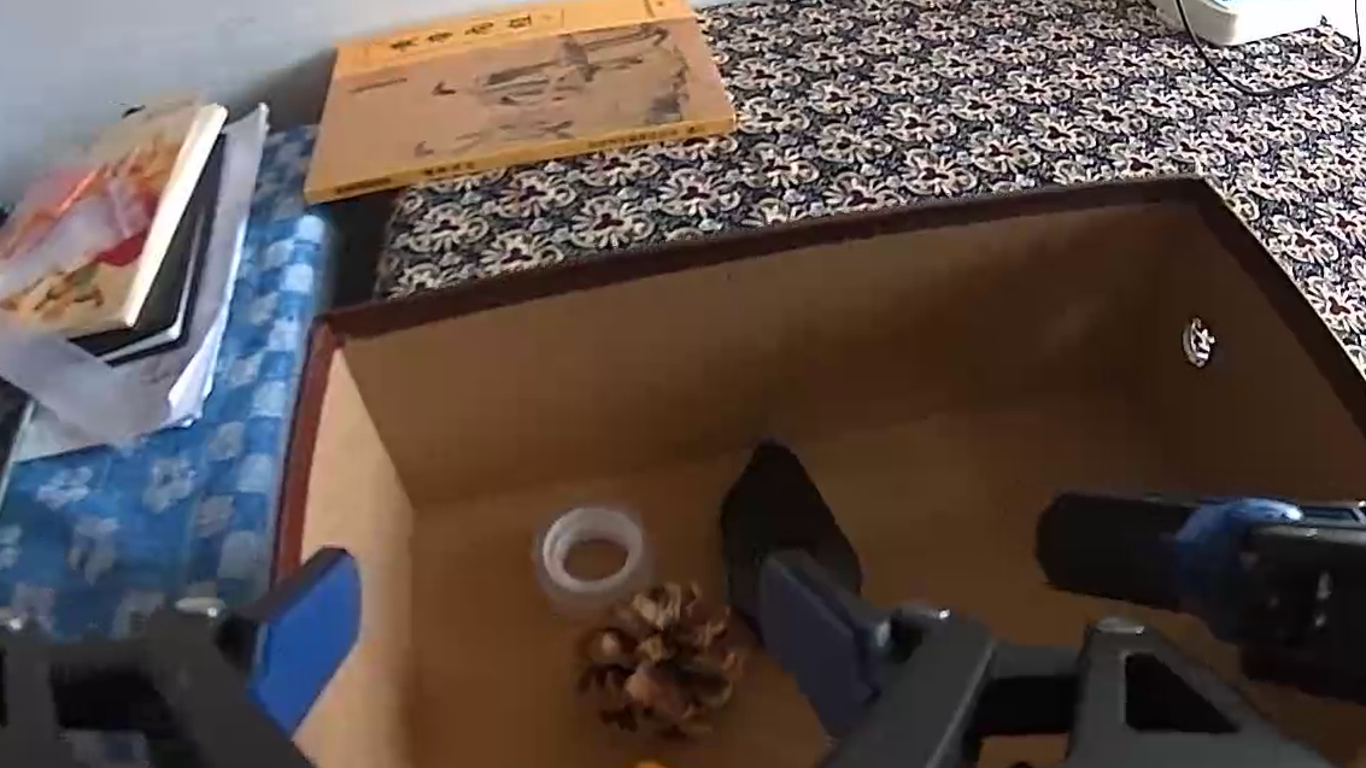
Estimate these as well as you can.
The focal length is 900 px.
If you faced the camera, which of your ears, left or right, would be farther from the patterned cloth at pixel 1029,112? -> right
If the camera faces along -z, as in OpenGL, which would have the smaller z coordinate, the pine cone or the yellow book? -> the yellow book
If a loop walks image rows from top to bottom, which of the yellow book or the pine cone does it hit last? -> the pine cone
